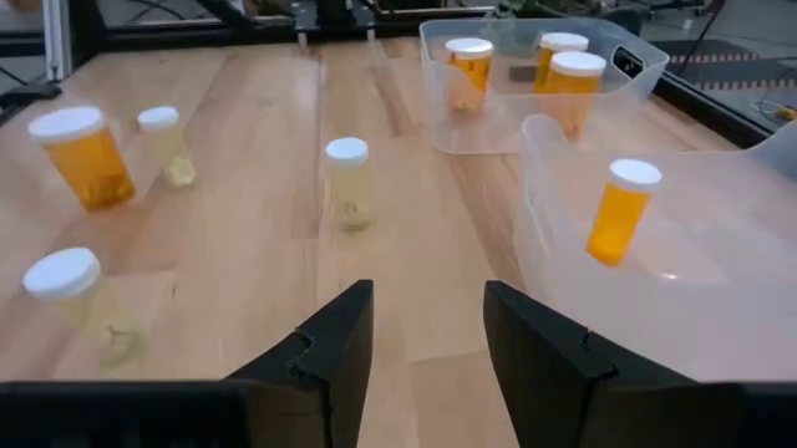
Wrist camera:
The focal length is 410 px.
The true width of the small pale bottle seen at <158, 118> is 24 millimeters.
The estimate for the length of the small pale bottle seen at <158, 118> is 64 millimeters.
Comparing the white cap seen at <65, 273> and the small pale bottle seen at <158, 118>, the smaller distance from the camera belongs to the white cap.
